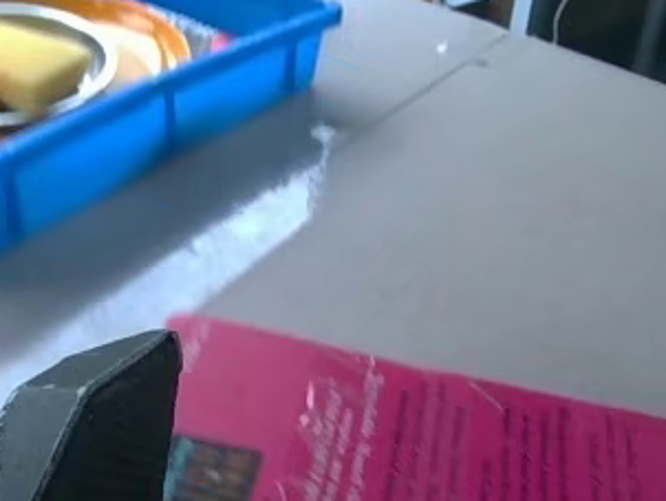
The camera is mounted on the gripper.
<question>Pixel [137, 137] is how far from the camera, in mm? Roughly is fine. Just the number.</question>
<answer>483</answer>
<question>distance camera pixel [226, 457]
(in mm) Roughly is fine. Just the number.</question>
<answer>292</answer>
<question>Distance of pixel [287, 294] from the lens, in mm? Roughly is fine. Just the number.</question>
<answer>438</answer>
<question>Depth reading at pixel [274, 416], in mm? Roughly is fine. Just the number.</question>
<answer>312</answer>
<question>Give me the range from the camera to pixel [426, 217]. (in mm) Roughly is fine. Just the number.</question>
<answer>516</answer>
